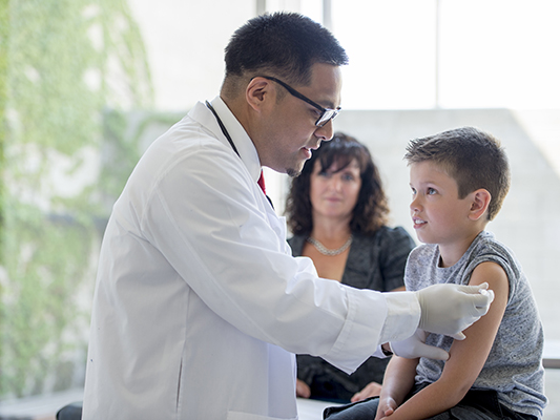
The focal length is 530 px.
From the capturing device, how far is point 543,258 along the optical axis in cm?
240

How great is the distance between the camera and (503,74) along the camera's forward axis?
240 centimetres

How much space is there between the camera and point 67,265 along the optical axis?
3.11m

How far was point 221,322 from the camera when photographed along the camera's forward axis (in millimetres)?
1232

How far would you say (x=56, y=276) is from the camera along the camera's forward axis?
309 cm

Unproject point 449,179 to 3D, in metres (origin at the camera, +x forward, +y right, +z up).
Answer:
(1.29, 0.41, 0.07)

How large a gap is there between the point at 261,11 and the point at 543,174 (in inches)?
57.9

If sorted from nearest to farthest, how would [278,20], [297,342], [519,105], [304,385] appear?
1. [297,342]
2. [278,20]
3. [304,385]
4. [519,105]

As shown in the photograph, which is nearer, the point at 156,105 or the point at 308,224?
the point at 308,224

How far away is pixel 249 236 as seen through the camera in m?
1.16

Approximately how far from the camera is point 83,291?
3133 mm

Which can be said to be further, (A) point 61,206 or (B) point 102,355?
(A) point 61,206

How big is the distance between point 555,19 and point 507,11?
0.66ft

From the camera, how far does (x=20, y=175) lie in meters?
3.01

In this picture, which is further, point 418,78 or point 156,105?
point 156,105

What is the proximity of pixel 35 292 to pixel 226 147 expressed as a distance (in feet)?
7.42

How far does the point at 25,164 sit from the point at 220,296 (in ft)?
7.66

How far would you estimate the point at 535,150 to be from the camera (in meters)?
2.39

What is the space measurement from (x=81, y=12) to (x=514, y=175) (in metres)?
2.53

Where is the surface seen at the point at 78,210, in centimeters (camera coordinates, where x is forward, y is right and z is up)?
(311, -118, 0)

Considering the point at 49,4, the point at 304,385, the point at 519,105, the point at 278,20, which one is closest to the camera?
the point at 278,20

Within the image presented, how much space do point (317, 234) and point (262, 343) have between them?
1071 mm

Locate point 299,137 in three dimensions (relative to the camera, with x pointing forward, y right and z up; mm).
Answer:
(1425, 53, 196)
